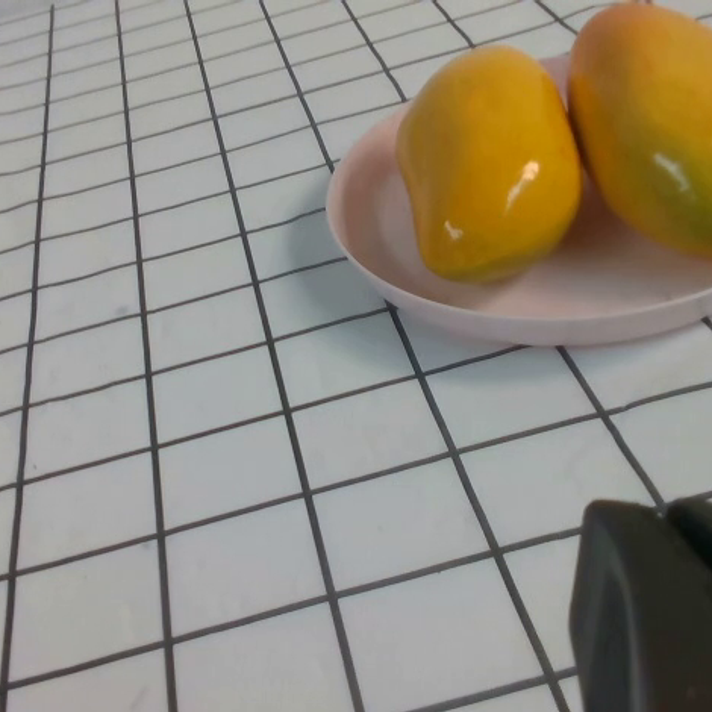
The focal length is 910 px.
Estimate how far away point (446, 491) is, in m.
0.28
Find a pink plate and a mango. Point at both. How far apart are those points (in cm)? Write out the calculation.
Pink plate: pixel (623, 288), depth ≈ 32.8 cm
Mango: pixel (484, 143), depth ≈ 31.7 cm
Gap across the image ≈ 7.1 cm
Depth gap = 32.8 - 31.7 = 1.1 cm
Straight-line distance = √(gap across the image² + depth gap²) = √(7.1² + 1.1²) = 7.2 cm
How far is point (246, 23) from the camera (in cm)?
59.2
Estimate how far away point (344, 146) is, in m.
0.45
